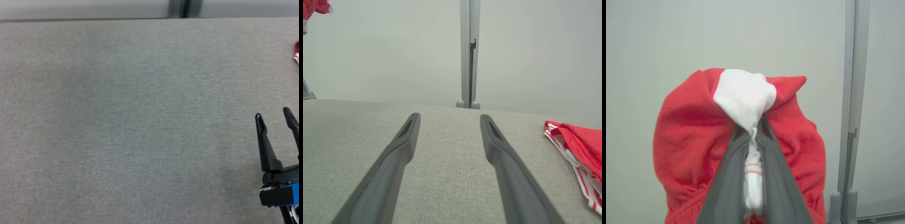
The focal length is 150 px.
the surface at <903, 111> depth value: 49.2 centimetres
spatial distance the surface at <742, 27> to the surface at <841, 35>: 28.9 centimetres
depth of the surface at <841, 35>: 43.1 centimetres
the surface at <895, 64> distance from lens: 44.9 centimetres
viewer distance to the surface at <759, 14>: 41.5 centimetres
